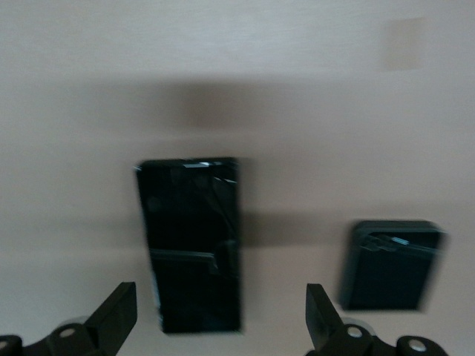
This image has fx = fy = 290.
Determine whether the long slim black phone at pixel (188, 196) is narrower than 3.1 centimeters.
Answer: No.
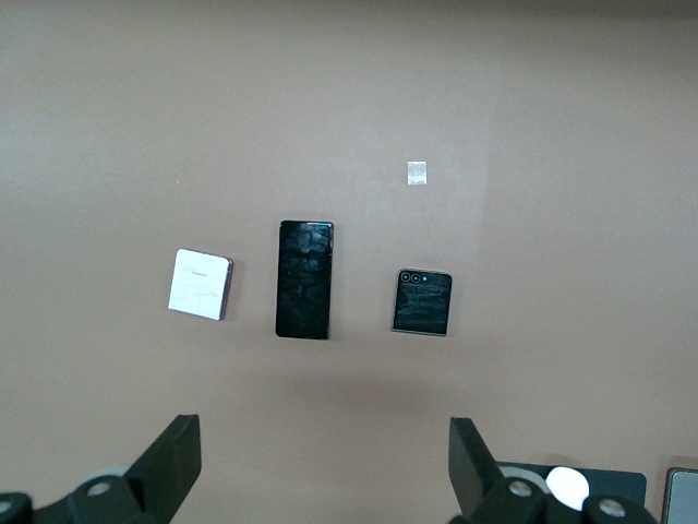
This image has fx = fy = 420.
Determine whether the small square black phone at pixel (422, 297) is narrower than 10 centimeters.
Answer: Yes.
